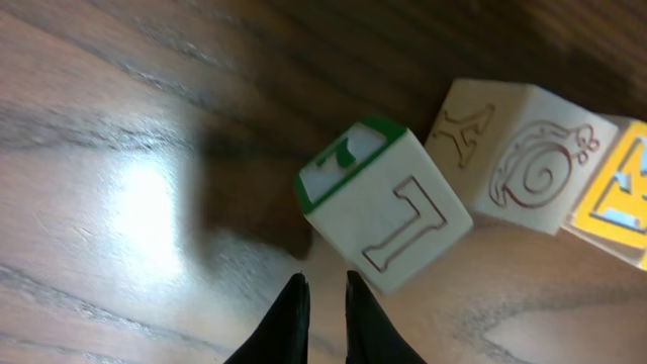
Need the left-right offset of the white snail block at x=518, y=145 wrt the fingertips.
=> right 5cm
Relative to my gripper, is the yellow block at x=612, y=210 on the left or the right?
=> right
